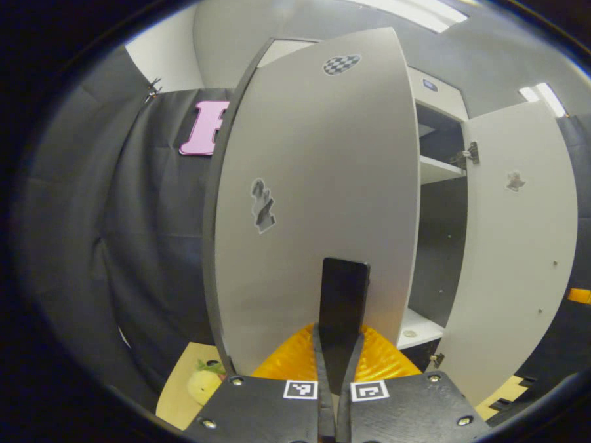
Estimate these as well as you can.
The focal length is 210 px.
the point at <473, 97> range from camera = 233 millimeters
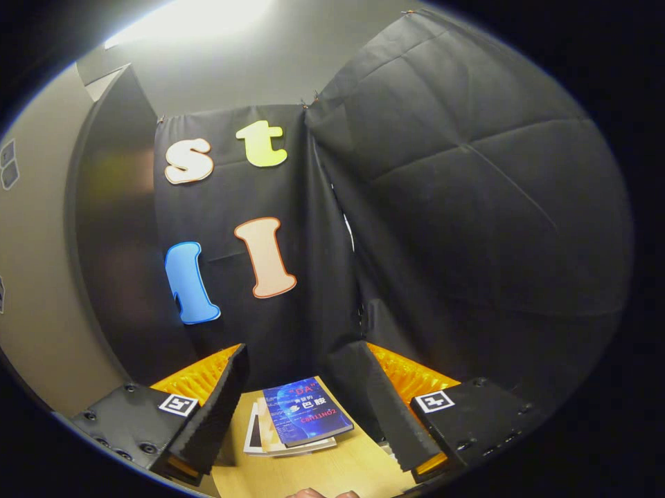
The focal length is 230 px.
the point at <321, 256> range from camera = 841 millimeters
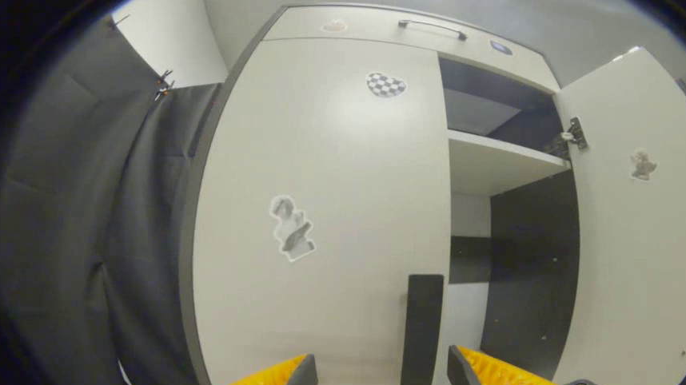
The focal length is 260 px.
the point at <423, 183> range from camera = 268 millimeters
